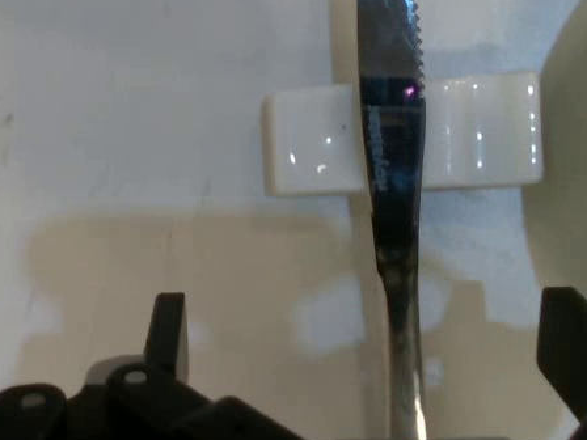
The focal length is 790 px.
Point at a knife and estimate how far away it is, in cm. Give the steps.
Location: (392, 104)
Opposite edges: (365, 153), (423, 149)
Size in pixels = sqrt((423 - 365)^2 + (153 - 149)^2) = 58 px
Real size ≈ 1.5 cm
Depth = focal length * real size / size in pixels = 790 * 1.5 / 58 = 20.4 cm
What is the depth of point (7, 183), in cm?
25.7
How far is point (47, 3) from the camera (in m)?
0.26
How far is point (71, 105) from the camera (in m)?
0.25
